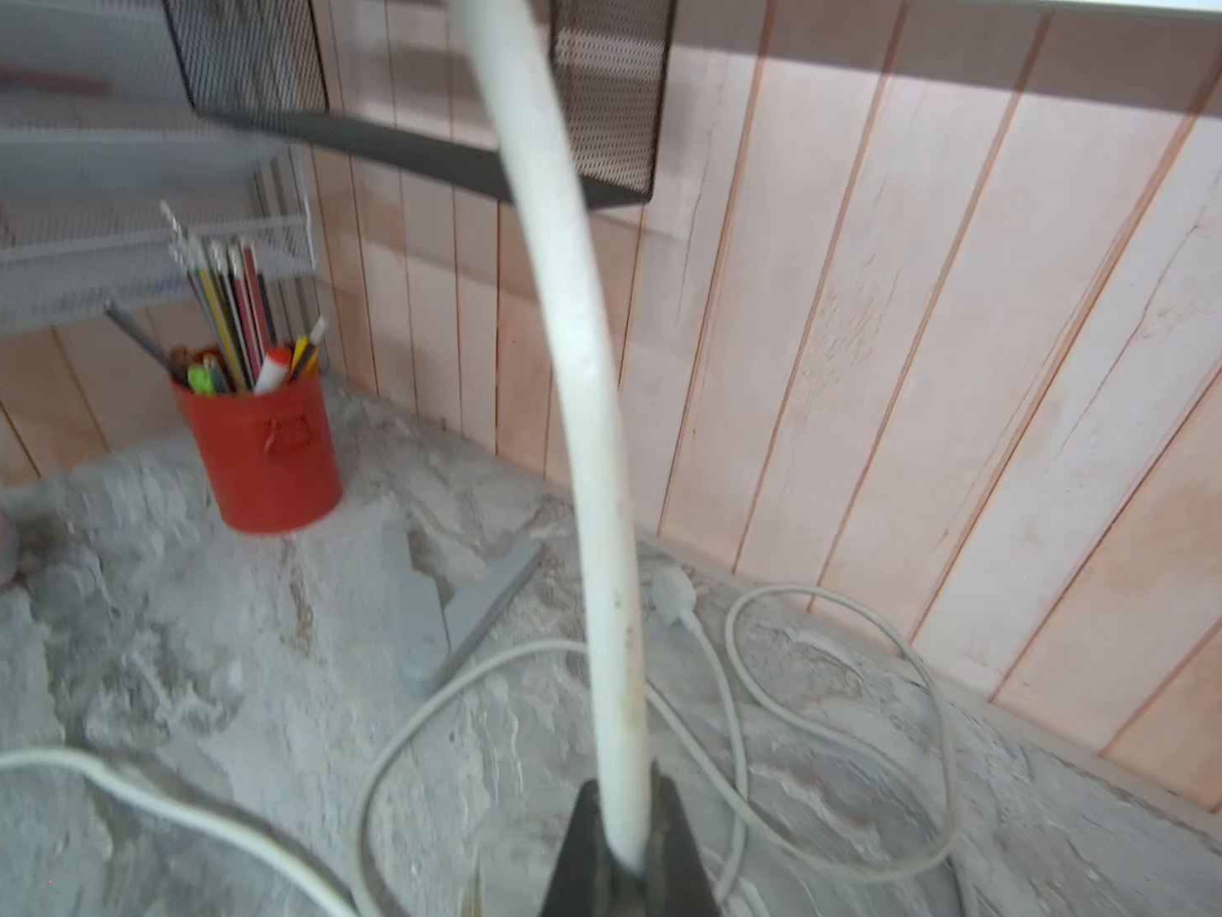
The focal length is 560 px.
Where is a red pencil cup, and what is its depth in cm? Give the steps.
Pixel: (265, 443)
Edges: (249, 393), (278, 532)
Span in pixels = √((278 - 249)² + (532 - 393)²) = 142 px
Physical span ≈ 10.8 cm
Depth = focal length × physical span / span in pixels = 560 × 10.8 / 142 = 42.6 cm
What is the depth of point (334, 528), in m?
0.46
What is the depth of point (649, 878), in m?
0.07
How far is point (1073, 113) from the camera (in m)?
0.28
